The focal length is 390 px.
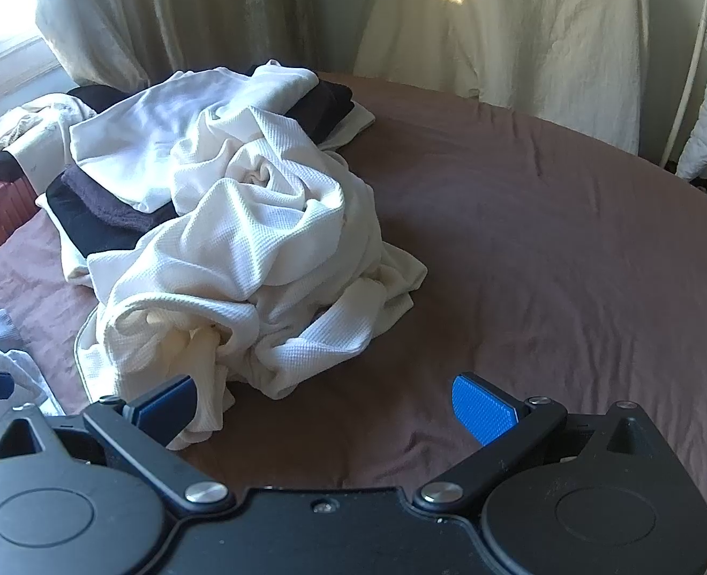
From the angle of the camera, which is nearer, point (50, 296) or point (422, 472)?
point (422, 472)

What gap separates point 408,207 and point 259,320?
10.83 inches

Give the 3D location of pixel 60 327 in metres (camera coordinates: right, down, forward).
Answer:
(-0.315, 0.044, 0.350)

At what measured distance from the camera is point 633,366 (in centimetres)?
32.0

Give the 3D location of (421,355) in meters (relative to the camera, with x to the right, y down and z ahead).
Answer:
(0.059, 0.057, 0.338)

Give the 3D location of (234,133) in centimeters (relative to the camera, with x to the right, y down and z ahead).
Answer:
(-11.1, -14.6, 35.0)

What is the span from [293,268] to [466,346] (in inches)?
6.50

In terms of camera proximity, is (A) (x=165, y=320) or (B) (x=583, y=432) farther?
(A) (x=165, y=320)

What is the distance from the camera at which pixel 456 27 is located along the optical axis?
834 mm

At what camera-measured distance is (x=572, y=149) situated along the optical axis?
587 mm

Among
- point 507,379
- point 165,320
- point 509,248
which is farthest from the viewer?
point 509,248

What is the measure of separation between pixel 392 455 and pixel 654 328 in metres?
0.323

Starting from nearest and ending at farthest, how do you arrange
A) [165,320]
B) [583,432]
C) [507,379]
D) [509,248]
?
1. [583,432]
2. [165,320]
3. [507,379]
4. [509,248]

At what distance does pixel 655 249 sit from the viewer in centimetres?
43.6

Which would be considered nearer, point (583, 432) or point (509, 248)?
point (583, 432)

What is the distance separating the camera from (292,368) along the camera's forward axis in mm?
275

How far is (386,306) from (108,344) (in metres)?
0.235

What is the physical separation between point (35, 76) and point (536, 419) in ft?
3.513

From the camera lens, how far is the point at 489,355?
0.336 metres

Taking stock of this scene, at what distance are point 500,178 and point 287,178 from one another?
13.34 inches

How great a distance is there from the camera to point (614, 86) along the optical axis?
724mm

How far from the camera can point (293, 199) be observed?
1.040 ft

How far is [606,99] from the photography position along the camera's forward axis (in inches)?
29.73
